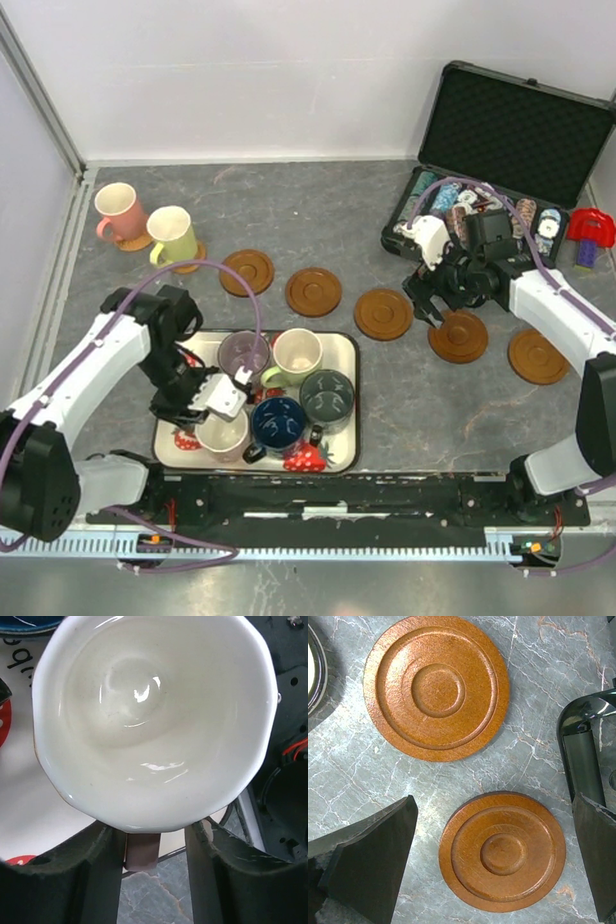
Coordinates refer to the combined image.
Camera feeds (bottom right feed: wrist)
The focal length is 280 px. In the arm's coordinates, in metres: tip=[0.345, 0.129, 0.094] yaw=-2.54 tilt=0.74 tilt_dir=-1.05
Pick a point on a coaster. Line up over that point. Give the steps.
Coaster: pixel (502, 851)
Spot straight below the gripper: (487, 775)
Gap right in the image ~ 0.013 m
Gap up in the image ~ -0.067 m
Image right, in the arm's axes = (cos(yaw), sin(yaw)) = (cos(-2.54), sin(-2.54)) = (-0.824, -0.566)
Image up, in the arm's axes = (-sin(yaw), cos(yaw)) = (0.566, -0.824)
Move = gap right * image right + gap up * image up = 0.013 * (-0.824, -0.566) + (-0.067) * (0.566, -0.824) = (-0.049, 0.048) m
Target = tip + move = (0.345, 0.129) + (-0.049, 0.048) = (0.296, 0.177) m
Length of the move = sqrt((-0.049)**2 + 0.048**2) = 0.069 m
Lined up already (within 0.02 m)? 0.069 >= 0.02, so no
